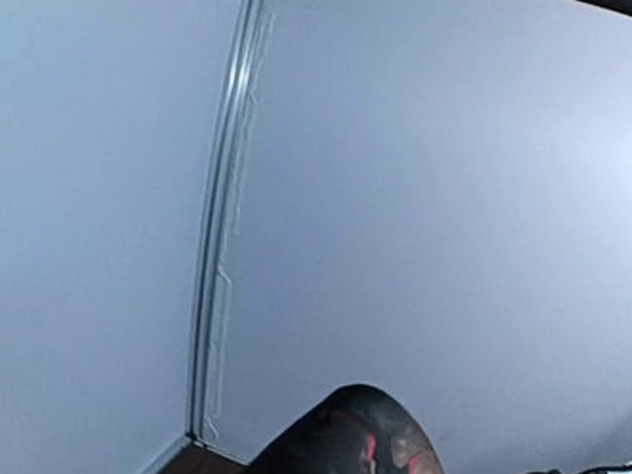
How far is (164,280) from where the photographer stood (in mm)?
779

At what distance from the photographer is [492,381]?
2.500 ft

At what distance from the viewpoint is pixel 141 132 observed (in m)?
0.639

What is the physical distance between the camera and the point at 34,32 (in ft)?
1.378

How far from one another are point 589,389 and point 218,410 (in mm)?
727

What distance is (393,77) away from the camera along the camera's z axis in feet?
2.420

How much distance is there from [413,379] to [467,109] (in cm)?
45.9

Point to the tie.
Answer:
(347, 470)

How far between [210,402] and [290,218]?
0.436m

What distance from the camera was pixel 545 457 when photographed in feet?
2.452

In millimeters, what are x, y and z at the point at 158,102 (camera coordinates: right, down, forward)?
(-225, -192, 657)

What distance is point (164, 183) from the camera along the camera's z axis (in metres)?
0.720

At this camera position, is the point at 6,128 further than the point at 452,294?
No

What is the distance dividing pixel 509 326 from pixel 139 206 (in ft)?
1.972

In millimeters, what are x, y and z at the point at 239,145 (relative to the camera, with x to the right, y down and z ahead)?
(-134, -160, 842)

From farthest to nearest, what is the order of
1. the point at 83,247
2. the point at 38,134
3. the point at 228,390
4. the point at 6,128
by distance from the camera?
1. the point at 228,390
2. the point at 83,247
3. the point at 38,134
4. the point at 6,128

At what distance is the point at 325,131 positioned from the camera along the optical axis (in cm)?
79.0

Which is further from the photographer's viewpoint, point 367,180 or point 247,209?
point 247,209
